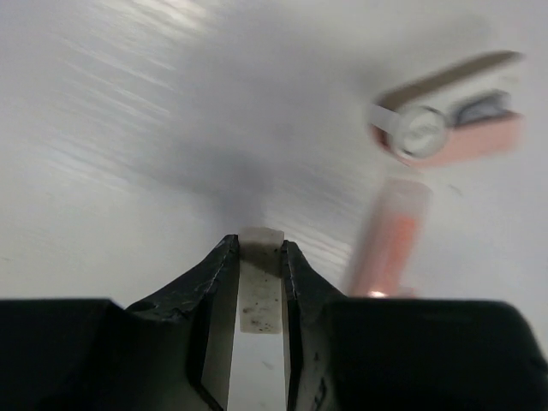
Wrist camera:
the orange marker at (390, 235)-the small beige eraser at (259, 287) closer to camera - the small beige eraser
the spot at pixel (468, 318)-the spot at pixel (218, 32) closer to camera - the spot at pixel (468, 318)
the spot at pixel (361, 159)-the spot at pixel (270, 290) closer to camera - the spot at pixel (270, 290)
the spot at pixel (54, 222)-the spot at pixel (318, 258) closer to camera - the spot at pixel (54, 222)
